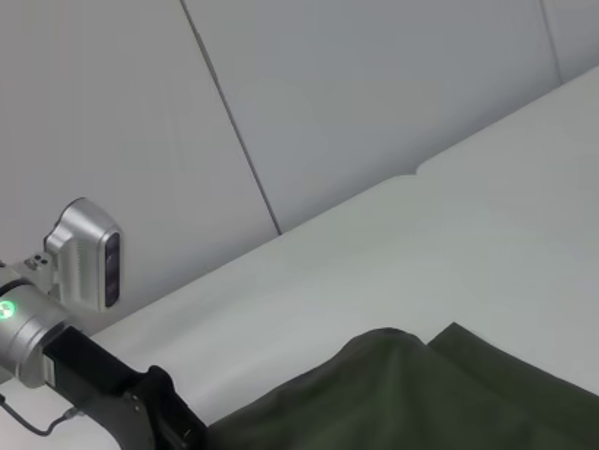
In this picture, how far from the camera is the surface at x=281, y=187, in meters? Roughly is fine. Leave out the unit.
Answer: 0.97
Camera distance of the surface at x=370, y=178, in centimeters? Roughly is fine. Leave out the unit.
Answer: 100
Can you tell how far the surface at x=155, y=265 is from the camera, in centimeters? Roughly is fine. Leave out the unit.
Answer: 94
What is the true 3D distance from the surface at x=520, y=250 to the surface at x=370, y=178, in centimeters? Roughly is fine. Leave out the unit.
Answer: 31
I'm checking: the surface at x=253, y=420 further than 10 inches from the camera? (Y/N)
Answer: Y
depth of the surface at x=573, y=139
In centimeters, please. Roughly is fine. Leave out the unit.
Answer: 88
